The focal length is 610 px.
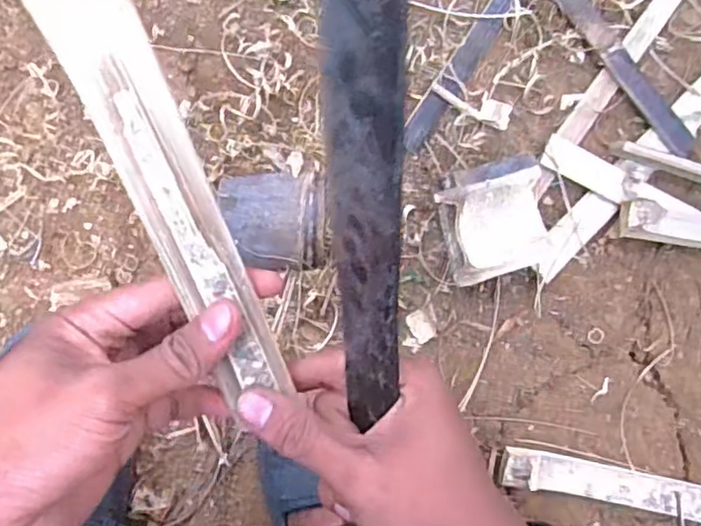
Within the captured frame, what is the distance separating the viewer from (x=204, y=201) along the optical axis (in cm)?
24.2

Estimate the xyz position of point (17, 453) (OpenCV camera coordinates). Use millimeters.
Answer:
(-109, 62, 208)

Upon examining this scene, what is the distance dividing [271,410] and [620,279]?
396 mm

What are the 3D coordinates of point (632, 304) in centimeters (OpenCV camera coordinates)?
(25.5, 3.7, 54.4)

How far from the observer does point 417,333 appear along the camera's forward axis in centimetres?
54.0

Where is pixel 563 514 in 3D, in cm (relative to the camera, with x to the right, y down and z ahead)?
(18.5, 21.7, 53.0)

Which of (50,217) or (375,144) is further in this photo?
(50,217)

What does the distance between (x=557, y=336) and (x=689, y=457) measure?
16.0cm

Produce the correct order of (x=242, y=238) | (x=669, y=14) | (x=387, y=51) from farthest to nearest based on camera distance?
1. (x=669, y=14)
2. (x=242, y=238)
3. (x=387, y=51)

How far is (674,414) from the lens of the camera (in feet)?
1.782

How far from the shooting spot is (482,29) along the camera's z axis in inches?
21.52

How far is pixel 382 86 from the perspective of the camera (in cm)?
22.1

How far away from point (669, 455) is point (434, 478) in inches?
15.09

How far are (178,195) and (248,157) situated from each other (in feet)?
0.971

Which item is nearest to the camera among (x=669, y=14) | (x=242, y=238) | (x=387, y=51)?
(x=387, y=51)

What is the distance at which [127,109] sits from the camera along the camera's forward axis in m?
0.222

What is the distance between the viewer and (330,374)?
29.5 centimetres

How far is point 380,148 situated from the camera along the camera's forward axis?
9.10 inches

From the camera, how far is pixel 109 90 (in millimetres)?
219

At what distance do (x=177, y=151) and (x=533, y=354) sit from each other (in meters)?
0.400

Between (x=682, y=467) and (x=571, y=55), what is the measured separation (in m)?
0.389

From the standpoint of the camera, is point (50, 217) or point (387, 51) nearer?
point (387, 51)

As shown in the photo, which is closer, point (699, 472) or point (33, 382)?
point (33, 382)
